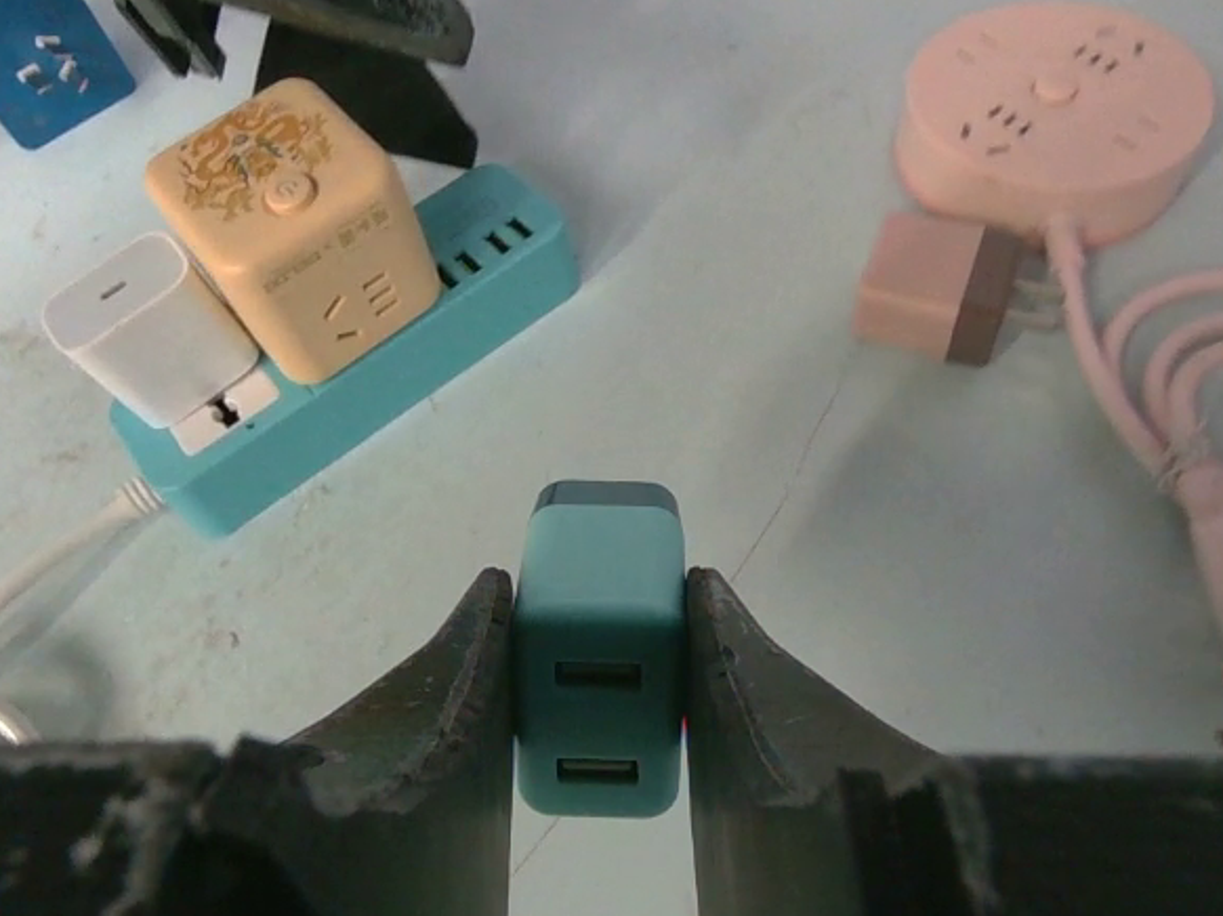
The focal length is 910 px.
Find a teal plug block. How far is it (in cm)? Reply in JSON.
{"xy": [602, 574], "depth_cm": 13.5}
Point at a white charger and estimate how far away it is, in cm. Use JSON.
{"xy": [137, 322], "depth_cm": 25.4}
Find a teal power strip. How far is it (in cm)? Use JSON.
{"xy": [496, 230], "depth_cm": 30.4}
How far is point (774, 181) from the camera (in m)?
0.345
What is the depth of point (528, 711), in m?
0.131
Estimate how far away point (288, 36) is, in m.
0.313
